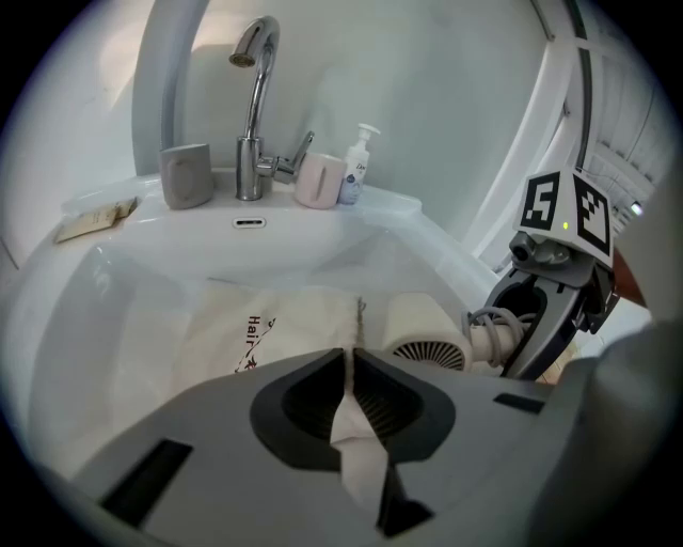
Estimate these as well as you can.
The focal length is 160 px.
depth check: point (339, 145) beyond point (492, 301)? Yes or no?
Yes
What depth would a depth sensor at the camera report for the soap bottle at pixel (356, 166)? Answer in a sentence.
The soap bottle at pixel (356, 166) sits 28.5 cm from the camera.
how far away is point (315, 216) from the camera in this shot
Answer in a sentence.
Point (315, 216) appears at a camera distance of 28.9 cm.
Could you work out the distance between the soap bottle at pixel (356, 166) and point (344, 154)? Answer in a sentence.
The estimated distance from point (344, 154) to the soap bottle at pixel (356, 166) is 20.5 cm.
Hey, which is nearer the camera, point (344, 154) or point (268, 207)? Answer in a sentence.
Out of point (344, 154) and point (268, 207), closest to the camera is point (268, 207).
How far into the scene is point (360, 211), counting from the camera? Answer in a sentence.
In camera coordinates, point (360, 211) has a depth of 35.7 cm.
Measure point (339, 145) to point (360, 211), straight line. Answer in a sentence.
The estimated distance from point (360, 211) to point (339, 145) is 24.2 cm.
